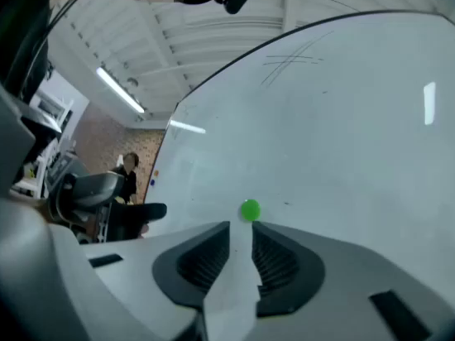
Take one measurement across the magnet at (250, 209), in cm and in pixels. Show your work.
True size ≈ 3.2 cm
Endpoints: (250, 199), (250, 221)
Size in the image = 221 − 199 = 22 px
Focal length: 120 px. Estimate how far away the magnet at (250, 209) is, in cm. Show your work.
Distance from the camera = focal length × true size / size in the image = 120 × 3.2 / 22 = 17.5 cm
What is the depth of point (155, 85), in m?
1.93
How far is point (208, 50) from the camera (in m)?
1.32
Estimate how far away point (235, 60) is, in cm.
39.1
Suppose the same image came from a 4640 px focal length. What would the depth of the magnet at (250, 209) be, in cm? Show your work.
Distance from the camera = focal length × true size / size in the image = 4640 × 3.2 / 22 = 674.9 cm
